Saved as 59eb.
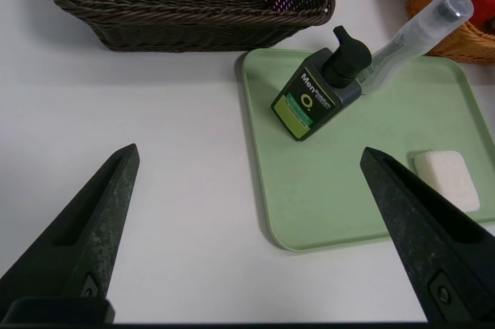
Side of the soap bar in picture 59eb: right.
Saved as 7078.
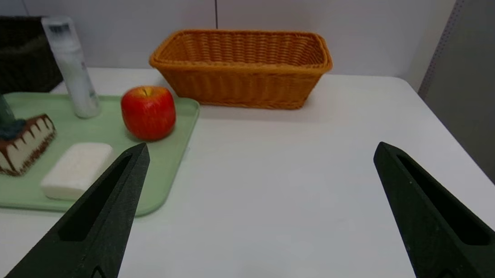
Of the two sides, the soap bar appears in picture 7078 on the left.
